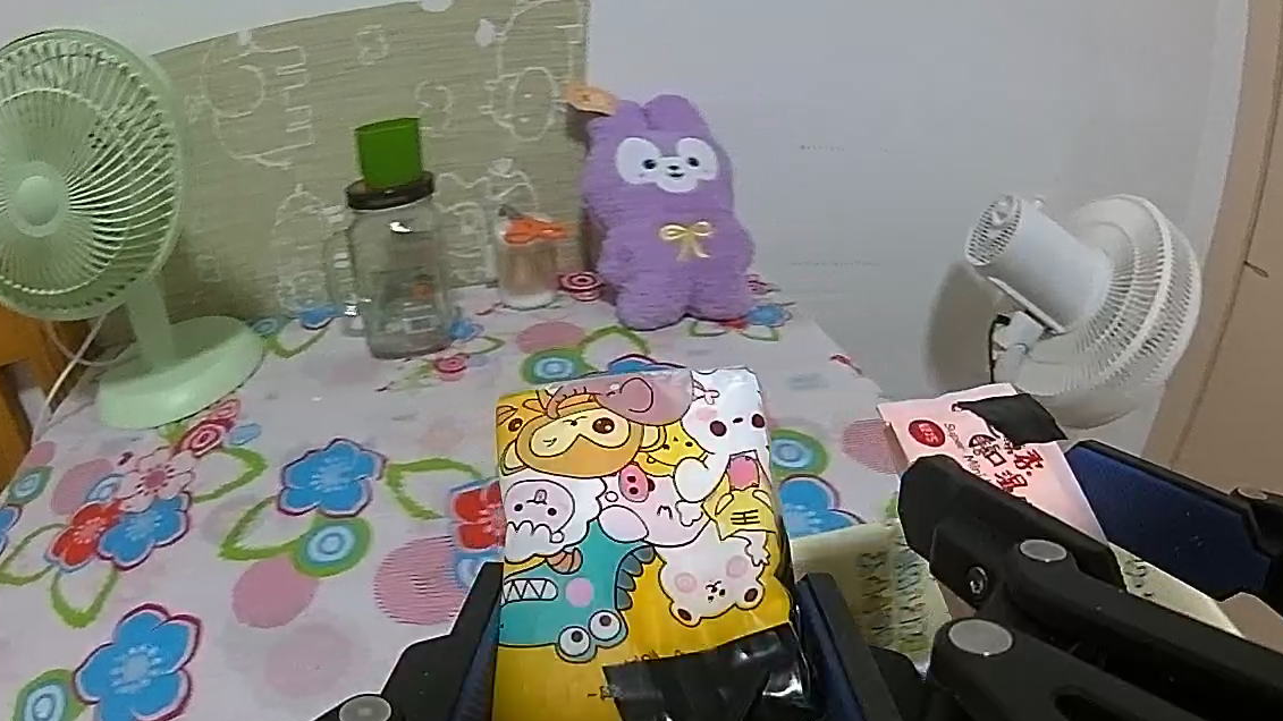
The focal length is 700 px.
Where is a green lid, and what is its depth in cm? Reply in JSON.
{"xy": [389, 150], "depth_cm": 47.1}
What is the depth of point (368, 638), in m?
0.307
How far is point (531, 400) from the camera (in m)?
0.127
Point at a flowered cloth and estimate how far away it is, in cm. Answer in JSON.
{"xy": [212, 579], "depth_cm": 33.1}
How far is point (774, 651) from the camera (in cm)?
9.7
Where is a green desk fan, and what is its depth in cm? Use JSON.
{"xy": [86, 150], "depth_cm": 31.5}
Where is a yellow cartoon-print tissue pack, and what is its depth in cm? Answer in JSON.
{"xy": [653, 677], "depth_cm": 9.5}
